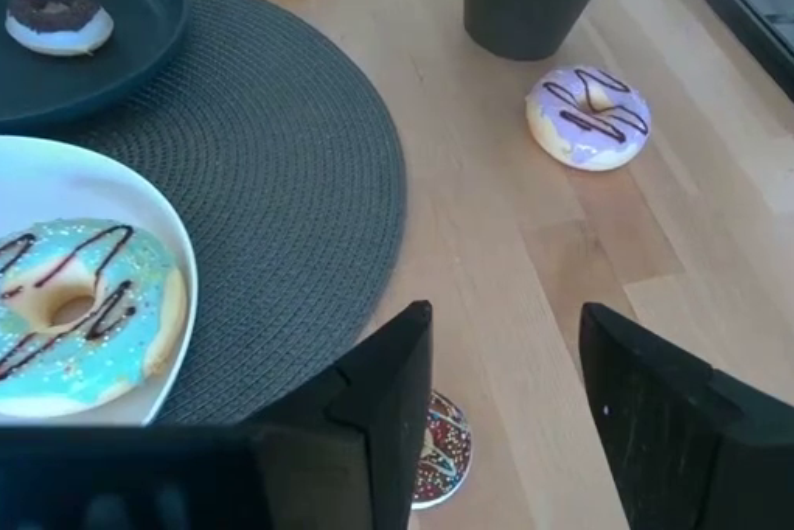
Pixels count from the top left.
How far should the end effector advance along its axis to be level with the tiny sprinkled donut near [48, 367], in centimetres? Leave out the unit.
5.8
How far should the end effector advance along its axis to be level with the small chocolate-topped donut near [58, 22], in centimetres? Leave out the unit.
21.9
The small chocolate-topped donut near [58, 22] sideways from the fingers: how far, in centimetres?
left: 24.5
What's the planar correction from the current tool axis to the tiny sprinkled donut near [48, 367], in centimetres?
left: 16.1 / down: 4.8
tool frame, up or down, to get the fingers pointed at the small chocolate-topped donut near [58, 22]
up
